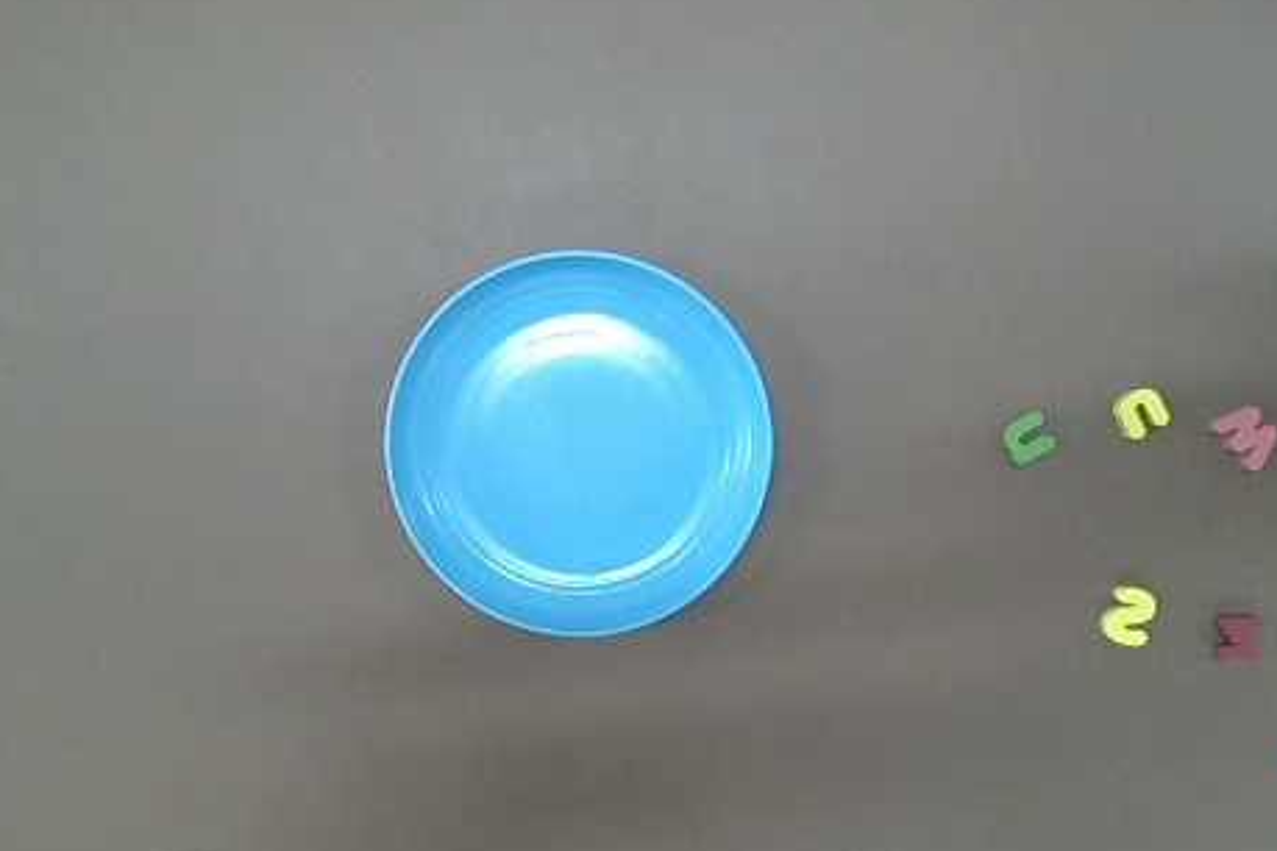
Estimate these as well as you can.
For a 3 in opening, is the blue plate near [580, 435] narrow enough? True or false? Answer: False.
